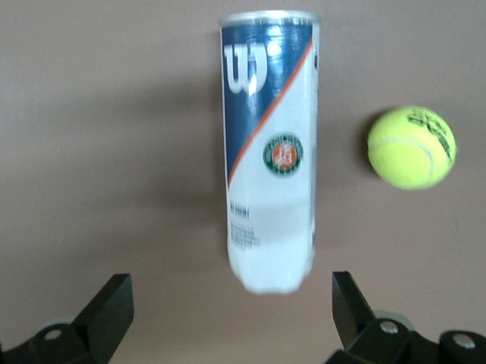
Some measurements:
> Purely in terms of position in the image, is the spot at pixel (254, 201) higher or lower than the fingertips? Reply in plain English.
The spot at pixel (254, 201) is higher in the image.
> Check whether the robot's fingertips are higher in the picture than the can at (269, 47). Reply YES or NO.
NO.
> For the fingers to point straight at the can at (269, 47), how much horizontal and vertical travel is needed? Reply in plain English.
20 mm right and 121 mm up to line up with the can.
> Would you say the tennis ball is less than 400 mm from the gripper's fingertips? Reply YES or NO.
YES
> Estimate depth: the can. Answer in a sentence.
Its depth is about 217 mm.
